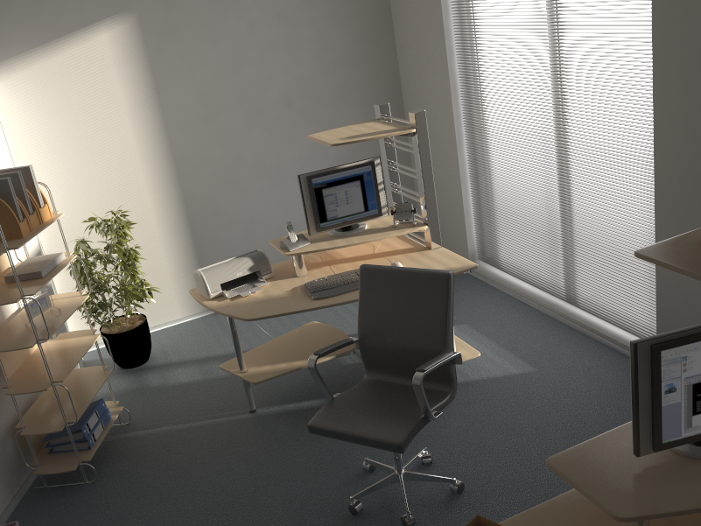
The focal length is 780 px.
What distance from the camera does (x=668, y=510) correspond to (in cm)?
209

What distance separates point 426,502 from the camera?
12.0 ft

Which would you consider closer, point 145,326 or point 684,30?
point 684,30

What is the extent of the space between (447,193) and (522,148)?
3.64ft

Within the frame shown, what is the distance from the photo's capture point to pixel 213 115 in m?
5.83

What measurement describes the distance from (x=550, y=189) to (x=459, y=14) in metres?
1.49

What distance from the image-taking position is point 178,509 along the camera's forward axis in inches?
154

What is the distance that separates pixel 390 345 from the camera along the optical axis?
12.0 ft

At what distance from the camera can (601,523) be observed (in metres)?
2.31

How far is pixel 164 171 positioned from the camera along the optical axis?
19.0 ft

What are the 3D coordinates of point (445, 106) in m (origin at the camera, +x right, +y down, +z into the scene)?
(0.71, -1.17, 5.81)

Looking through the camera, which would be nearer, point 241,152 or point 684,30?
point 684,30

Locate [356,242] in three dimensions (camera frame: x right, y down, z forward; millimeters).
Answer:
(36, -118, 4549)

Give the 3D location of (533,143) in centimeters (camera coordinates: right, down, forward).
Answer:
(118, -78, 503)

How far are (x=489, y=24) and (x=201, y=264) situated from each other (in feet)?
9.17

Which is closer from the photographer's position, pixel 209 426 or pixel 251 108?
pixel 209 426

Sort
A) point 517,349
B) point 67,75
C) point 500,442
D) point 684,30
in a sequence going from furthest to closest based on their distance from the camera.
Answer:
point 67,75, point 517,349, point 500,442, point 684,30

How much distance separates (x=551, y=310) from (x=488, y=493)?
75.4 inches

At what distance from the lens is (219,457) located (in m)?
4.28

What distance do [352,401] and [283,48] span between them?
130 inches

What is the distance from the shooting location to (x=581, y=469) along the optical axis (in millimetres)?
2313

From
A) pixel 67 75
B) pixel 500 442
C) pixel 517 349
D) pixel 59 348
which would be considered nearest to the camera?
pixel 500 442

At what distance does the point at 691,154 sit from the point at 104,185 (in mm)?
3927
